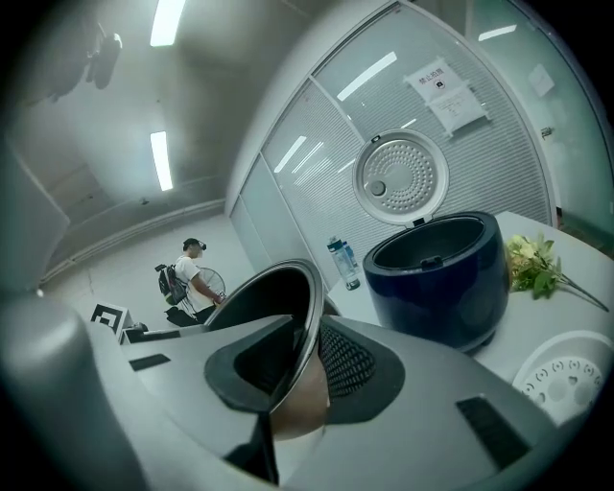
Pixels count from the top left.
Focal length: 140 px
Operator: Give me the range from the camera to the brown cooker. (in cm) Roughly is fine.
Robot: I can't spot any brown cooker.
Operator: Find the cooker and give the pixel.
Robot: (x=436, y=279)
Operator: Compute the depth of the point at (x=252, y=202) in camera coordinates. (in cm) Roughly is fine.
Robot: 228cm.
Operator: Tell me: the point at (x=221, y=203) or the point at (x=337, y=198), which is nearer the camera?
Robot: The point at (x=337, y=198).
